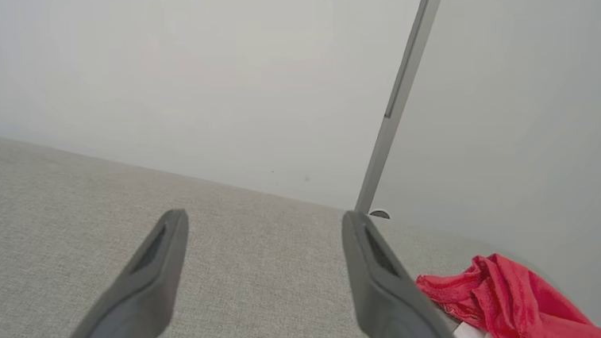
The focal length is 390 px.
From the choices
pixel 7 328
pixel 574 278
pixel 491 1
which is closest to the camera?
pixel 7 328

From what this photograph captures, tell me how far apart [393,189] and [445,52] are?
23.3 cm

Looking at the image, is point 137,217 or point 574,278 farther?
point 574,278

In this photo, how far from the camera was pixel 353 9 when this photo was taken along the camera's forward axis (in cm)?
55.0

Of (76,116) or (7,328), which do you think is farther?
(76,116)

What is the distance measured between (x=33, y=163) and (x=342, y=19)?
0.447 meters

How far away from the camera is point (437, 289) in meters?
0.350

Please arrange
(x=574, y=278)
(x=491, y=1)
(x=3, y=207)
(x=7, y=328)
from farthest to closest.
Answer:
(x=574, y=278), (x=491, y=1), (x=3, y=207), (x=7, y=328)

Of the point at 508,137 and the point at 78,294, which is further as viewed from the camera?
the point at 508,137

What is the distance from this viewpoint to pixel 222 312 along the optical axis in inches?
11.47

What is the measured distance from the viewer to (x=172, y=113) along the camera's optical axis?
61.3cm

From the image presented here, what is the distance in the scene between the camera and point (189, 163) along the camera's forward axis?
648mm

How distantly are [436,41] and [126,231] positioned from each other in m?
0.496

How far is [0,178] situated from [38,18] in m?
0.308

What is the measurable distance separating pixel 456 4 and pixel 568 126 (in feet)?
0.856

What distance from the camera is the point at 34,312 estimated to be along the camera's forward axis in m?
0.251

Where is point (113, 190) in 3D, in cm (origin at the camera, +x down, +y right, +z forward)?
(2.4, -20.4, 41.0)

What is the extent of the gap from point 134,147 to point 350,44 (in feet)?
1.271

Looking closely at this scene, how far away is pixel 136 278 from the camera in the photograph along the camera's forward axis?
0.078 metres

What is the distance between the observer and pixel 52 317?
25.1 cm

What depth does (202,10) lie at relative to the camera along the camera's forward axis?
21.65 inches

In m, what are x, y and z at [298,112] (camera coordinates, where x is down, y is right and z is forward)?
(-0.089, -0.005, 0.610)

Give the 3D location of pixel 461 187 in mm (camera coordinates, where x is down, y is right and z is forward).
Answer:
(30, 264, 681)
